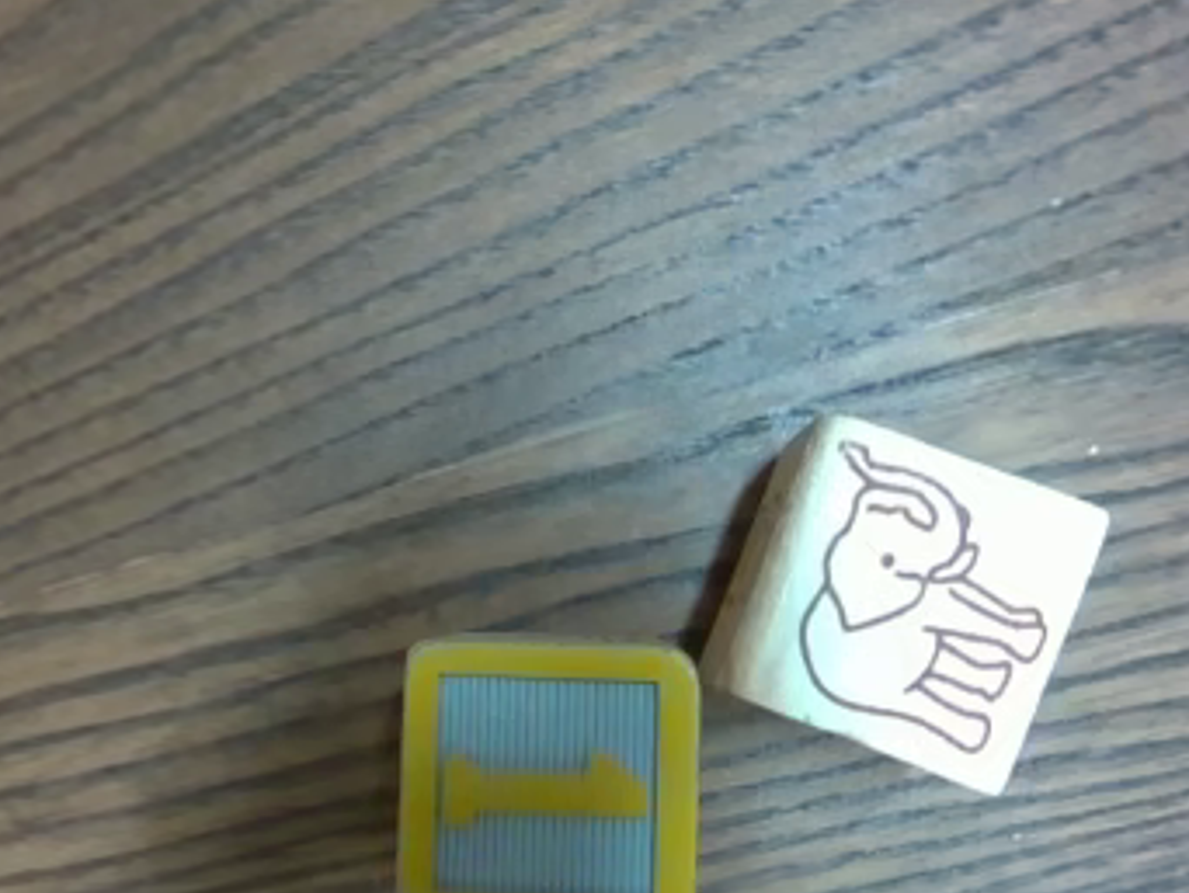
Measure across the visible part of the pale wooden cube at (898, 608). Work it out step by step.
True span ≈ 2.9 cm
Opposite edges: (848, 736), (958, 458)
Span in pixels = √((958 − 848)² + (736 − 458)²) = 299 px
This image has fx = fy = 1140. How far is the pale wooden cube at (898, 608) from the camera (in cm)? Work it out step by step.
Distance = focal length × true span / span in pixels = 1140 × 2.9 / 299 = 11.1 cm
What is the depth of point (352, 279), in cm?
14.8
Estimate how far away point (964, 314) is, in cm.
14.0
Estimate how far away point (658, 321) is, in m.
0.14
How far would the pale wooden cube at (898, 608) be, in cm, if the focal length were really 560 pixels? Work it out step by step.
Distance = focal length × true span / span in pixels = 560 × 2.9 / 299 = 5.4 cm
